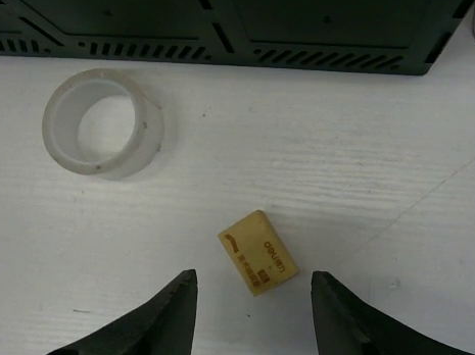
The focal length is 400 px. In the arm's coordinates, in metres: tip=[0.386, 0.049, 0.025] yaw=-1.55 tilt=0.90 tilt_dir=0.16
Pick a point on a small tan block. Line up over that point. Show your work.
Small tan block: pixel (251, 243)
Going straight down, the gripper lands at: (263, 277)
Gap right in the picture ≈ -0.005 m
Gap up in the picture ≈ 0.014 m
Picture right, in the arm's axes = (cos(yaw), sin(yaw)) = (cos(-1.55), sin(-1.55)) = (0.021, -1.000)
Picture up, in the arm's axes = (-sin(yaw), cos(yaw)) = (1.000, 0.021)
Move = gap right × picture right + gap up × picture up = -0.005 × (0.021, -1.000) + 0.014 × (1.000, 0.021) = (0.014, 0.005) m
Target = tip + move = (0.386, 0.049) + (0.014, 0.005) = (0.400, 0.054) m
Distance to move = √(0.014² + 0.005²) = 0.015 m
Lined up already (within 0.02 m)? 0.015 < 0.02, so yes
